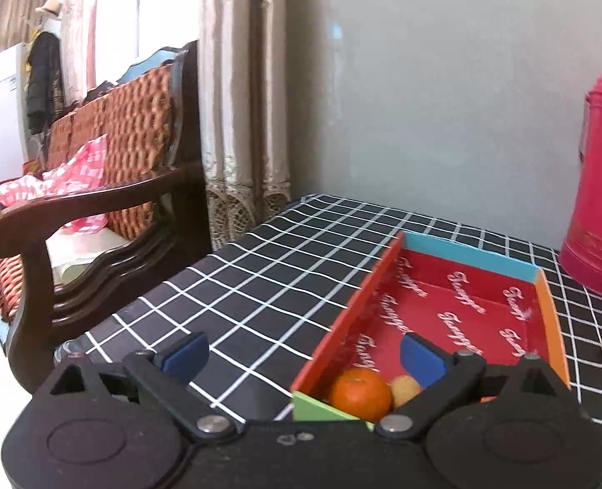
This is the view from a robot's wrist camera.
**Question:** please estimate depth for the spot at column 547, row 287
**Answer:** ~22.5 centimetres

**Question:** Looking at this photo, is the spot at column 515, row 209 farther from the camera than the spot at column 527, row 335? Reply YES or NO.
**Answer:** YES

**Question:** how about the spot at column 444, row 170, is it farther than 80 centimetres from the camera
Reply YES or NO.
**Answer:** NO

**Question:** Would the spot at column 404, row 133 be more than 30 centimetres from the camera in this shot? Reply YES or NO.
**Answer:** YES

